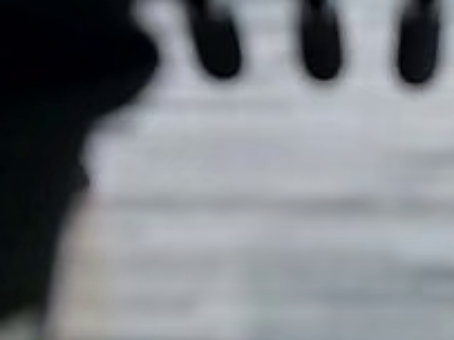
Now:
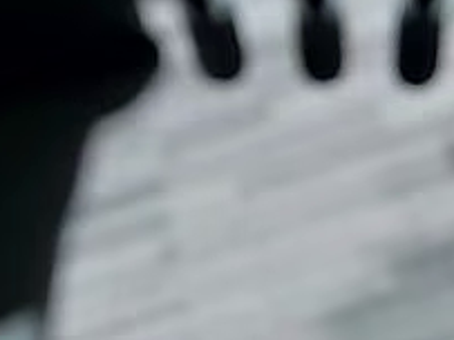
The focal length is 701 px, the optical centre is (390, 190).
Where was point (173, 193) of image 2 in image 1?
hidden
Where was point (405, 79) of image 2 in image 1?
on the gripper
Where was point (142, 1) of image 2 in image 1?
on the gripper
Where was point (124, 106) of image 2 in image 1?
on the gripper
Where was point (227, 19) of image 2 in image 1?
on the gripper
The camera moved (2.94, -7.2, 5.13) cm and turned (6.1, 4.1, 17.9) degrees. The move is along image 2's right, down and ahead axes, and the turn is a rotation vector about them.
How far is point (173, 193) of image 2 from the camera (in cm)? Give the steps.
In image 1: hidden, so can't triangulate
Depth by eye ≈ 63.9 cm
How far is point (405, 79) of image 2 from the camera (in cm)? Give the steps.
In image 1: it moves with the camera, so can't triangulate
Depth by eye ≈ 17.1 cm
